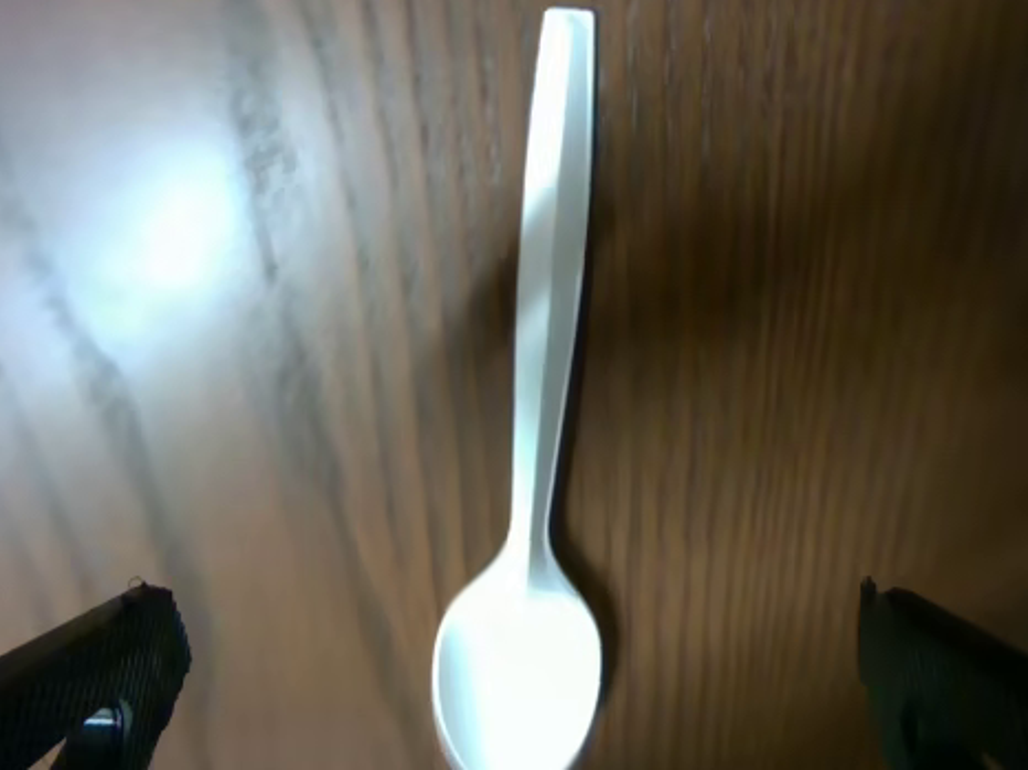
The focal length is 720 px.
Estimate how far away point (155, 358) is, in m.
0.143
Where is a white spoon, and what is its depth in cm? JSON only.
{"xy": [519, 636], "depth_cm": 16.4}
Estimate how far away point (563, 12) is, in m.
0.114
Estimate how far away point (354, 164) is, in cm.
12.6
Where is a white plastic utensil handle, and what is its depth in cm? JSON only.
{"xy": [563, 89], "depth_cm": 11.8}
